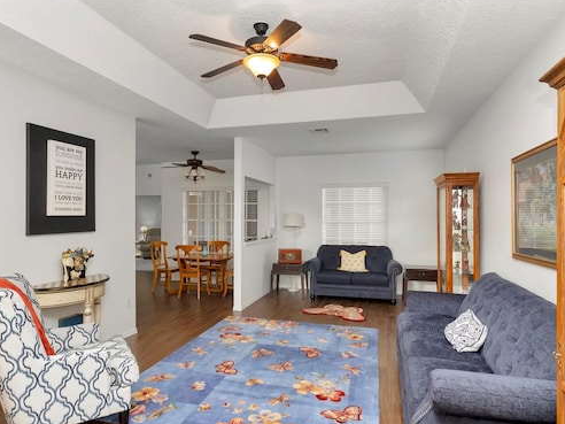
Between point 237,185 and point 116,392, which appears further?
point 237,185

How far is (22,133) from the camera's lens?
3056 millimetres

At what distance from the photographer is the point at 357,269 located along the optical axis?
21.5 feet

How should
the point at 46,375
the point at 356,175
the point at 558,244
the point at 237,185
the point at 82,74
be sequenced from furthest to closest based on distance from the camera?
1. the point at 356,175
2. the point at 237,185
3. the point at 82,74
4. the point at 46,375
5. the point at 558,244

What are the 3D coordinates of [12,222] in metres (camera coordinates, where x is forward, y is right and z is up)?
(2.97, -2.25, -0.09)

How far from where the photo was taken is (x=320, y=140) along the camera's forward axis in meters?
5.94

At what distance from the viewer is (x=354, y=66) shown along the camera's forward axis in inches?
150

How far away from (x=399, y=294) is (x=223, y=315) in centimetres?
326

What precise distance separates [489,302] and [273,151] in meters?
4.75

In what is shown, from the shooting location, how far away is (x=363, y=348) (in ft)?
12.8

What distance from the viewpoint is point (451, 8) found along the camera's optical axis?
93.0 inches

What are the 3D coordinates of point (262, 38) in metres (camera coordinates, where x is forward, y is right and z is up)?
(2.71, -0.15, 1.27)

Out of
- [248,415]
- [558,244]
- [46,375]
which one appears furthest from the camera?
[248,415]

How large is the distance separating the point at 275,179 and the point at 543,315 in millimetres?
5833

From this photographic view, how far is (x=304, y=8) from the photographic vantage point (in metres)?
2.76

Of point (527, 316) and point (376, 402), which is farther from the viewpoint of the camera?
point (376, 402)

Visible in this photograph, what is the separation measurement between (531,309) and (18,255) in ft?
12.4

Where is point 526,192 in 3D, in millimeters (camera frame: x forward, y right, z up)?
(2925, 1898, 150)

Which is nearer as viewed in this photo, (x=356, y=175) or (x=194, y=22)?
(x=194, y=22)

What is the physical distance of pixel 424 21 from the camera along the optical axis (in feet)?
8.91

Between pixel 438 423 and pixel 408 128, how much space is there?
4.12 meters

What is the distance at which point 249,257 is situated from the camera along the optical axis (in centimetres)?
603

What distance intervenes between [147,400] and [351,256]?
460 cm
